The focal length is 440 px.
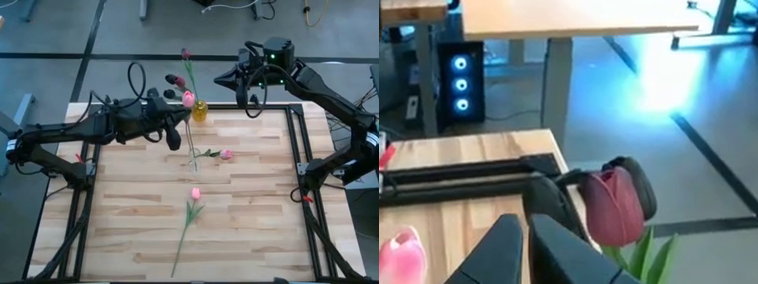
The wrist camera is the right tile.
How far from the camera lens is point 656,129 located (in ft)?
8.36

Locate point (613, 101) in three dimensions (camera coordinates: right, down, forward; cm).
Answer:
(25.6, -24.5, 277.8)

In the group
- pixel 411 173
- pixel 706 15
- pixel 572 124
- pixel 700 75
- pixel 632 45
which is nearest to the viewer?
pixel 411 173

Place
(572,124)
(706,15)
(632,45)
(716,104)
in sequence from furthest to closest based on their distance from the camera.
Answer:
(706,15) > (632,45) > (716,104) > (572,124)

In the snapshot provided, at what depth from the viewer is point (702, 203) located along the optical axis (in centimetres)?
206.4

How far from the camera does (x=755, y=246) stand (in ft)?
6.15

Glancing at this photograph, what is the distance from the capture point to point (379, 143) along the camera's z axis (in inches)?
30.13

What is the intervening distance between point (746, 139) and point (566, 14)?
1.46 meters

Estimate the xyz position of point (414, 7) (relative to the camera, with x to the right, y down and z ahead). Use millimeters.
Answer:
(-532, -468, 1481)

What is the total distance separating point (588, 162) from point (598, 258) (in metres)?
2.16

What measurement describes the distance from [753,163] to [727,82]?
35.14 inches

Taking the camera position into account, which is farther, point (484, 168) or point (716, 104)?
point (716, 104)

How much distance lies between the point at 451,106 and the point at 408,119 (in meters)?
0.41

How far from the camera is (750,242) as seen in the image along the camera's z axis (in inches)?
74.21

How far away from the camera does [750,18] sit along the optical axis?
151.73 inches

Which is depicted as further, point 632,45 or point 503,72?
point 632,45

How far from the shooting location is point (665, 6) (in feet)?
5.33

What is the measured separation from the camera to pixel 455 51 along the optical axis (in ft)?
7.02

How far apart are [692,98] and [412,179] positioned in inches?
94.78

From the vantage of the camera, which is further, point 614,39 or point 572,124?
point 614,39

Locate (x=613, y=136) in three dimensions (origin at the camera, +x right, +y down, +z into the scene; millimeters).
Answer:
(227, -27, 2447)

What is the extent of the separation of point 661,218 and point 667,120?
0.83 meters

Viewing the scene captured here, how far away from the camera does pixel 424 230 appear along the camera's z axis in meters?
0.64
